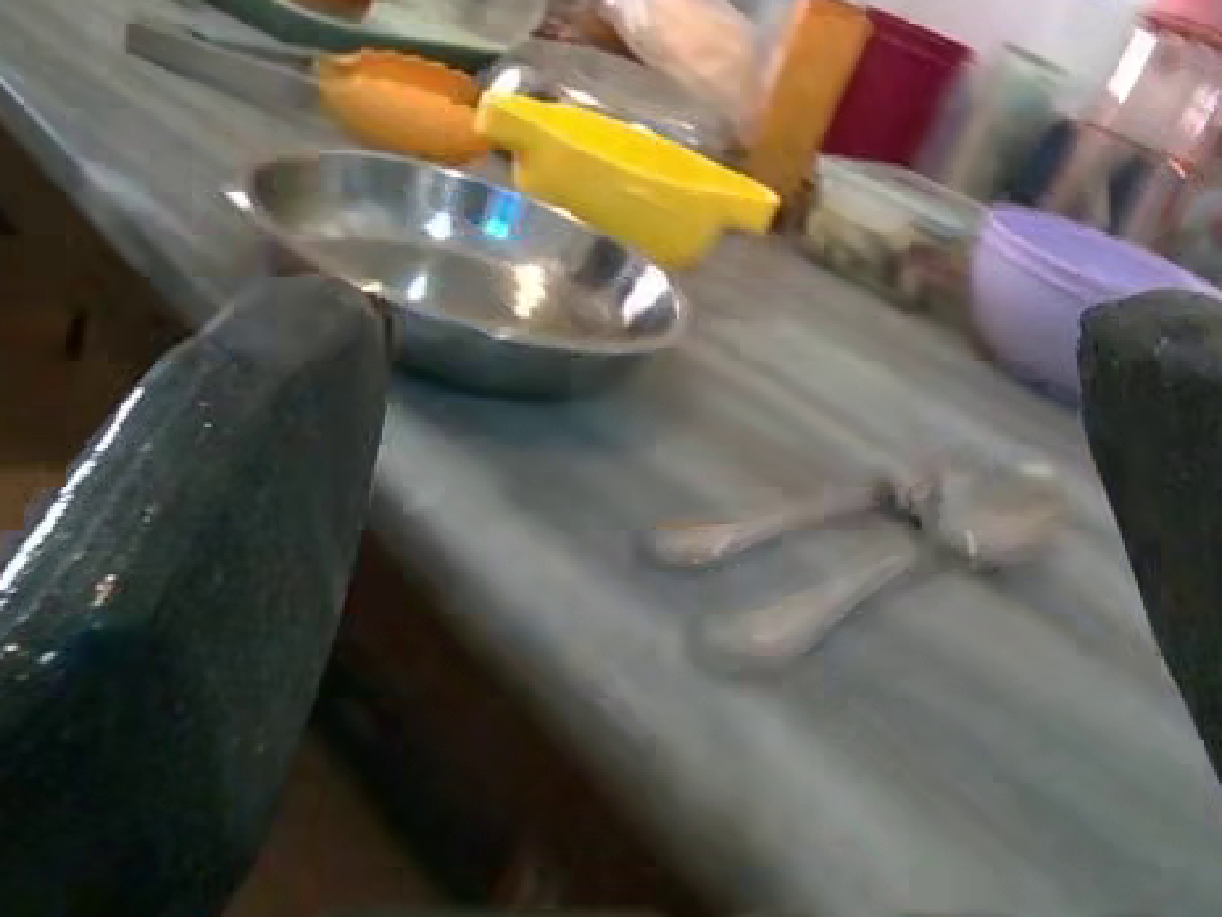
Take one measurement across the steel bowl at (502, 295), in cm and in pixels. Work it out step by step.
Real size ≈ 13.7 cm
Edges: (238, 188), (647, 355)
Size in pixels = √((647 - 238)² + (355 - 188)²) = 442 px
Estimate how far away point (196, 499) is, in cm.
6.2
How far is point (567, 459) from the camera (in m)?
0.315
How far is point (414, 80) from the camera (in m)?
0.611
